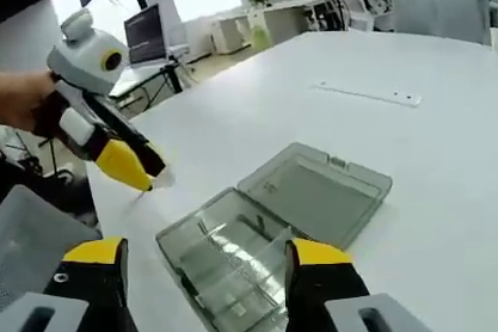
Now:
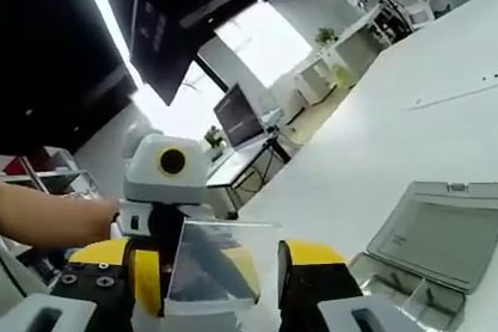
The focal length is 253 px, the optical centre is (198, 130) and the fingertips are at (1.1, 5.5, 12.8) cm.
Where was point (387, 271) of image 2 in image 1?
[253, 213]
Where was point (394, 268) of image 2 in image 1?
[262, 211]
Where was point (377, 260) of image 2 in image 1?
[246, 200]
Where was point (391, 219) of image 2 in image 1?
[266, 166]
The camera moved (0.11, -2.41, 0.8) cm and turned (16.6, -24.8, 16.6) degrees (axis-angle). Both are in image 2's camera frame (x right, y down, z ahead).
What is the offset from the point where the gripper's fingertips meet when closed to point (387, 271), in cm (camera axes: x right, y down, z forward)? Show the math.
Match in image 1: (253, 213)
Lens distortion: too large to triangulate
Estimated depth: about 18.6 cm
Right of the camera: about 20.9 cm
Down from the camera: about 15.7 cm
From the fingertips = (right, down, depth) - fingertips = (20.9, 15.7, 18.6) - (1.1, 5.5, 12.8) = (19.8, 10.2, 5.8) cm
Between the fingers? no
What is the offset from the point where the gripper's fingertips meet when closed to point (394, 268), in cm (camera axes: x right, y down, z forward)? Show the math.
Match in image 1: (262, 211)
Lens distortion: too large to triangulate
Estimated depth: about 17.2 cm
Right of the camera: about 20.5 cm
Down from the camera: about 14.4 cm
From the fingertips = (right, down, depth) - fingertips = (20.5, 14.4, 17.2) - (1.1, 5.5, 12.8) = (19.4, 8.9, 4.4) cm
Between the fingers? no
